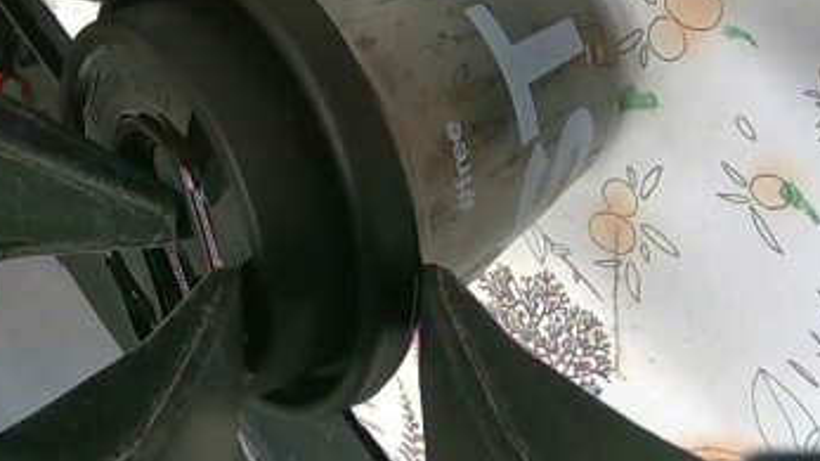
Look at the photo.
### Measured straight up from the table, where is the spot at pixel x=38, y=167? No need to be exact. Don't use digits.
One hundred twenty-nine millimetres

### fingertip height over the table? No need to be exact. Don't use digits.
One hundred millimetres

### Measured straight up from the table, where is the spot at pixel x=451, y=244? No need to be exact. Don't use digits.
Eighty millimetres

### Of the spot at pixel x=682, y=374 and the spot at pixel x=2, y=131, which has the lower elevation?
The spot at pixel x=682, y=374

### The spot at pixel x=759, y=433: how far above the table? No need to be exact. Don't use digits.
Zero millimetres

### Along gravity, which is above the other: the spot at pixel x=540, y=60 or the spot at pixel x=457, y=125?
The spot at pixel x=457, y=125

